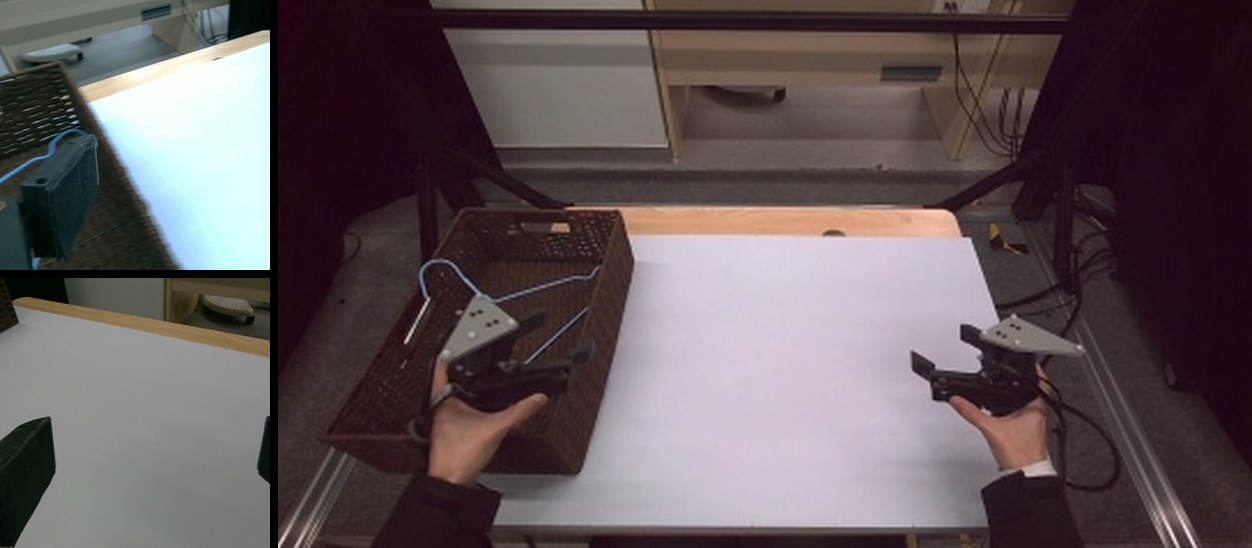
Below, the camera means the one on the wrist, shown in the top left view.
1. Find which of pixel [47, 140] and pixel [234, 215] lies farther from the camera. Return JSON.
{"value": "pixel [47, 140]"}
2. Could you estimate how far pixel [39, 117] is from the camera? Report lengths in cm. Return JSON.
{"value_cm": 36.1}
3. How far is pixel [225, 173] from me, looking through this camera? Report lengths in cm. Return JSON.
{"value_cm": 31.4}
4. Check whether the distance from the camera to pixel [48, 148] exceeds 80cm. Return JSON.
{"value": false}
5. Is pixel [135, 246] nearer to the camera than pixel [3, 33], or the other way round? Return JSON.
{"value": "pixel [135, 246]"}
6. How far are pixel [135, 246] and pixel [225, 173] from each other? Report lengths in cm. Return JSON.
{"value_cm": 14.8}
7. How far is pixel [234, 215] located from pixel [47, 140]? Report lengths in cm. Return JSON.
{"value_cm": 28.4}
